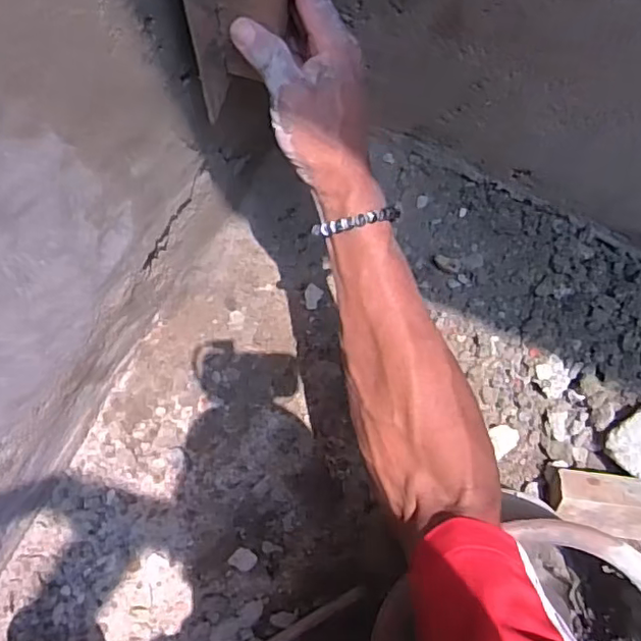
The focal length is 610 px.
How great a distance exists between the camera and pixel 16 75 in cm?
30.7

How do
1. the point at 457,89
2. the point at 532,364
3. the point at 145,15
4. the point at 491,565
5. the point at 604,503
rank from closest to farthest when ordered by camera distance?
the point at 491,565, the point at 145,15, the point at 457,89, the point at 604,503, the point at 532,364

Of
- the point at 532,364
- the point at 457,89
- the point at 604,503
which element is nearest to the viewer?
the point at 457,89

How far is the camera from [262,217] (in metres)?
0.682

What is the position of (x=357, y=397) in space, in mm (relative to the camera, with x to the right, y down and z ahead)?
(26, 53, 415)

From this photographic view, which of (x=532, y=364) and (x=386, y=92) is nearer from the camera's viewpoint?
(x=386, y=92)

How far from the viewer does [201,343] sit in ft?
2.237

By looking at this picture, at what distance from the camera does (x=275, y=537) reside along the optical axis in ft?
2.114

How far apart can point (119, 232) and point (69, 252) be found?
0.183ft

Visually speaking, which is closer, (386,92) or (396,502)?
(396,502)

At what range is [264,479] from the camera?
0.650 m

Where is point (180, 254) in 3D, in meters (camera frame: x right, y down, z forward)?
(-0.137, -0.065, 0.626)

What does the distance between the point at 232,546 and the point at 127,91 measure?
459mm

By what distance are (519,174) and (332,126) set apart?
0.298 m

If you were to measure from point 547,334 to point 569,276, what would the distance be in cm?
6.9

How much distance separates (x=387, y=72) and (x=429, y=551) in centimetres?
39.2

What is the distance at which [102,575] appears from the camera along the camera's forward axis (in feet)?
2.196

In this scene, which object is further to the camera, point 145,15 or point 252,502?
point 252,502

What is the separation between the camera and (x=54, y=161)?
369 millimetres

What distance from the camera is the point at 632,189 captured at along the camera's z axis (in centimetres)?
55.0

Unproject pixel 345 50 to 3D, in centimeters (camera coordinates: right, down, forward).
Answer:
(1.7, -16.5, 38.6)

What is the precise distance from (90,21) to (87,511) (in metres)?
0.510

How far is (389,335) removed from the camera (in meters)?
0.398
